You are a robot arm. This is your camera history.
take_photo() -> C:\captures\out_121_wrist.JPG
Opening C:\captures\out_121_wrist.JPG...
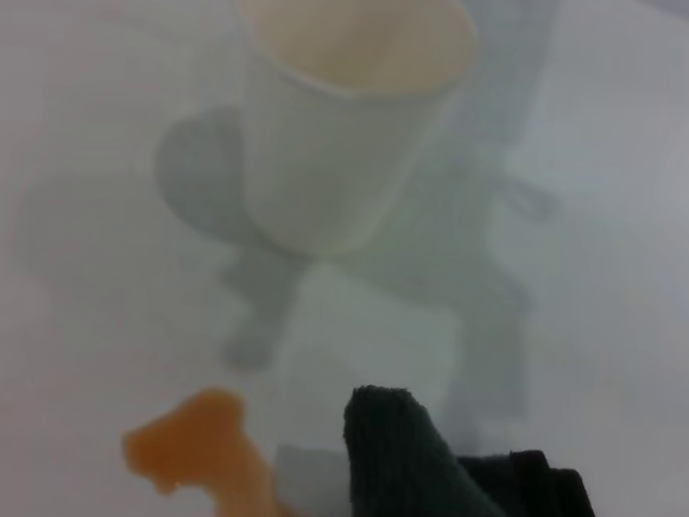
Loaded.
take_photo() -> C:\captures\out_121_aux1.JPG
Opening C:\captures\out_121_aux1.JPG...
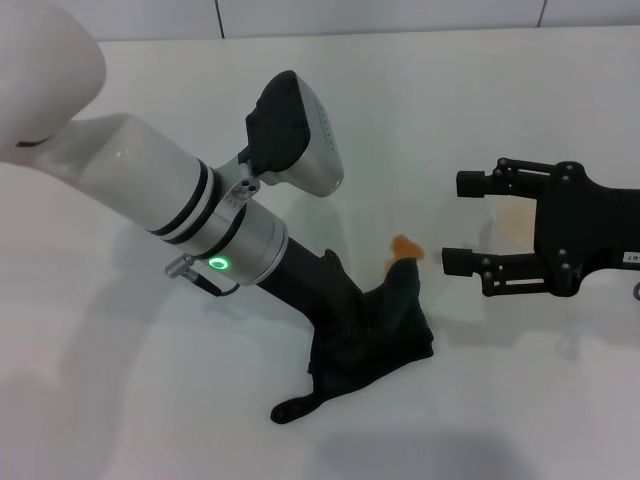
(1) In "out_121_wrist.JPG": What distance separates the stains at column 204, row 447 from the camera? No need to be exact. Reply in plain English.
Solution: The distance from the camera to the stains at column 204, row 447 is 20 centimeters.
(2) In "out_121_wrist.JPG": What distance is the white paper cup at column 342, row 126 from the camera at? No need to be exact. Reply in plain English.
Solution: In camera coordinates, the white paper cup at column 342, row 126 has a depth of 20 centimeters.
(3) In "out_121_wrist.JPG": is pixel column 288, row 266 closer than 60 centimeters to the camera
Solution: Yes.
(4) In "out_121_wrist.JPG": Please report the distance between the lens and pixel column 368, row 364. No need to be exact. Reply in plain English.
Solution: The range from the camera to pixel column 368, row 364 is 23 centimeters.
